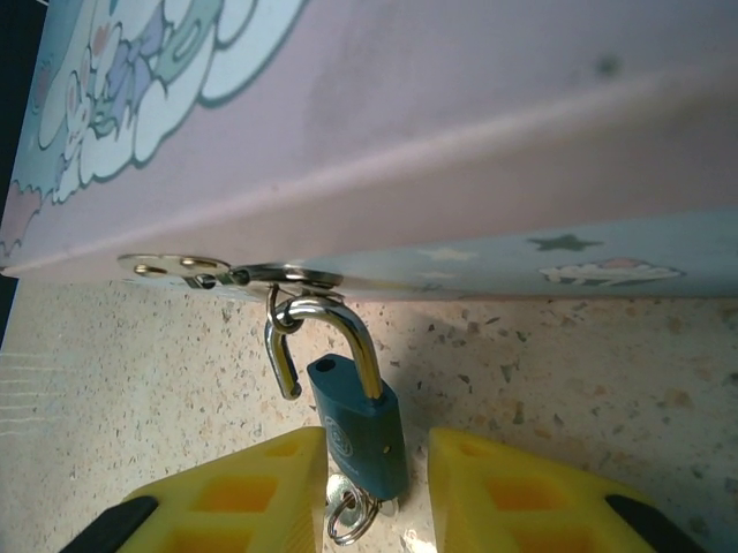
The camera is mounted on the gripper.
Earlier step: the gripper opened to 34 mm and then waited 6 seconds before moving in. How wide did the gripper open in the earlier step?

The gripper opened to 34 mm.

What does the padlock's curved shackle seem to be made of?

The shackle seems to be made of shiny metal.

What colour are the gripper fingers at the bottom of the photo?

The gripper fingers are yellow with orange-looking recesses.

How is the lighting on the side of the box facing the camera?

Dim and shadowy

For this image, determine the depth of the padlock at (360, 434). Measure in centimeters. Format: JSON

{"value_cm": 9.3}

